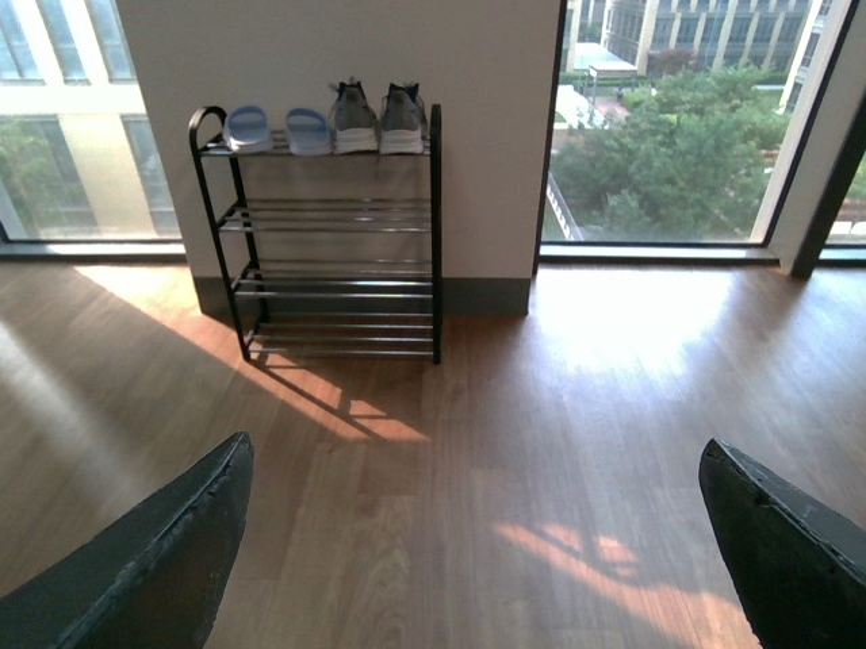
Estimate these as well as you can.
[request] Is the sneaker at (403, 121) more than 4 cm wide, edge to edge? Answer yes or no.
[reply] Yes
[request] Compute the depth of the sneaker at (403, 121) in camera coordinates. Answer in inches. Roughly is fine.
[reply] Around 42 in
